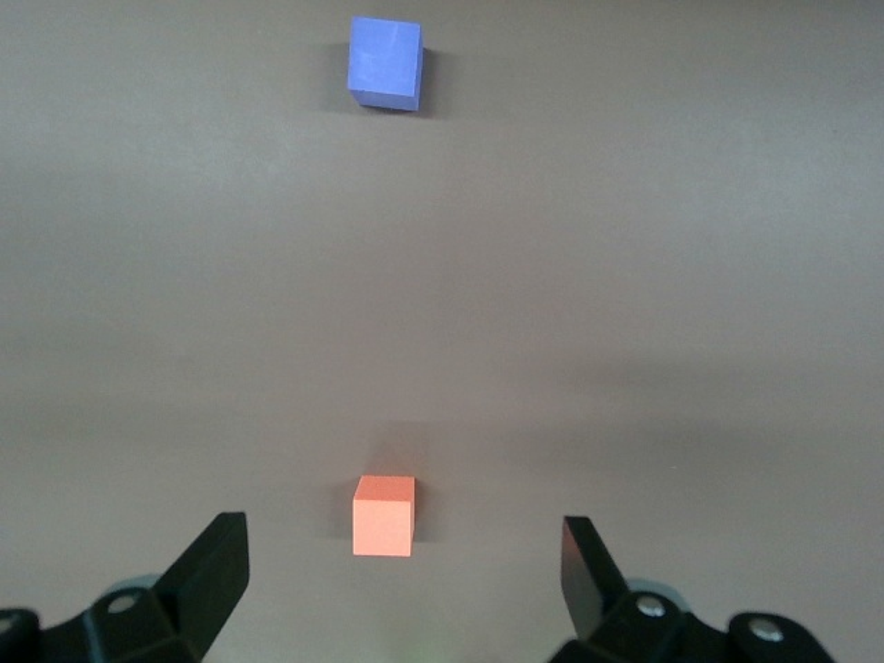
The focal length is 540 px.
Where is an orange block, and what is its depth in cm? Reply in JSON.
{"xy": [384, 497], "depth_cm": 55.0}
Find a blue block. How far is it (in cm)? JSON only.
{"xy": [384, 47], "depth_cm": 46.2}
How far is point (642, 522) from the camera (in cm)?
60.6
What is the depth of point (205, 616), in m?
0.123
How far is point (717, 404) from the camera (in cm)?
58.0
